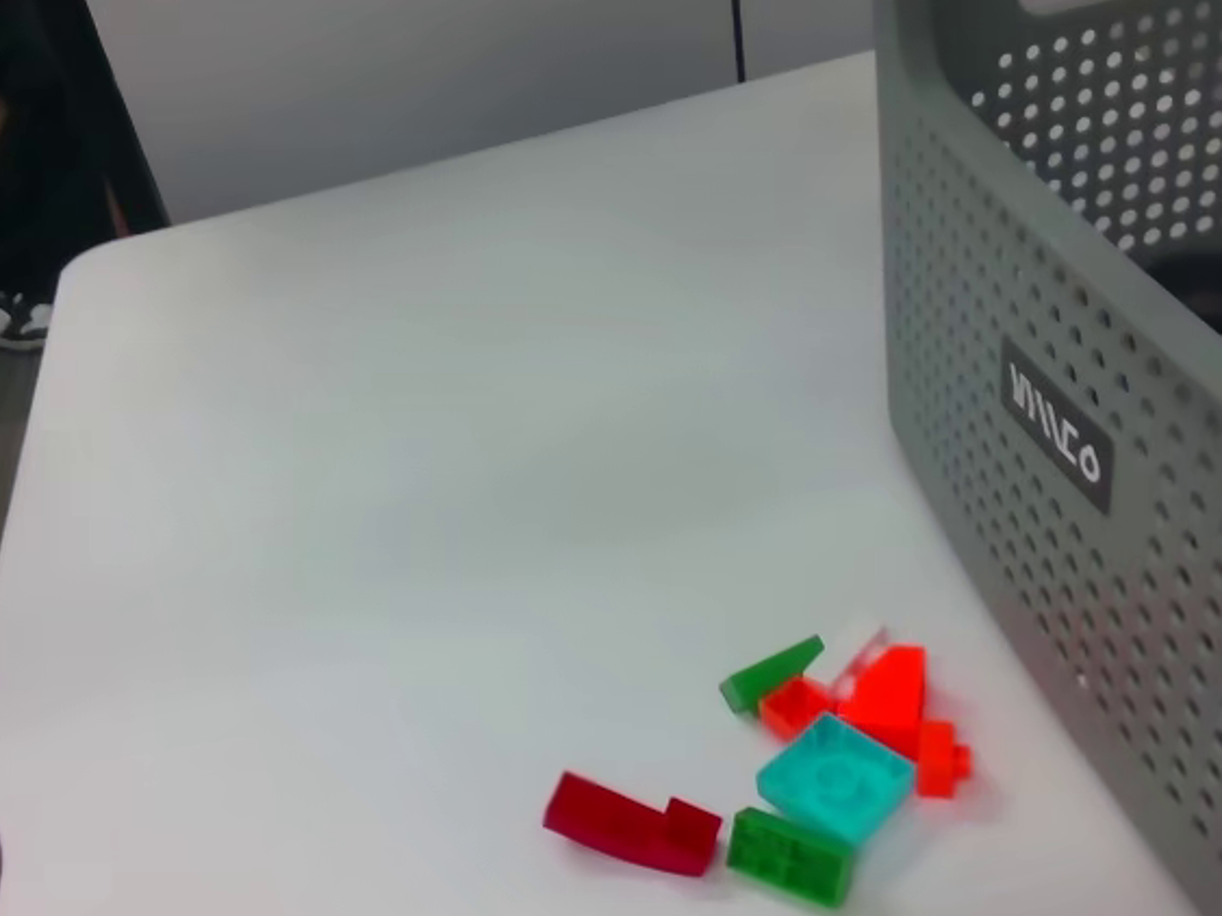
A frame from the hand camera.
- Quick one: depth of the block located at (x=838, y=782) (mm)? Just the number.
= 369
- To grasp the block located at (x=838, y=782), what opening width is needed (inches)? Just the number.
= 1.3
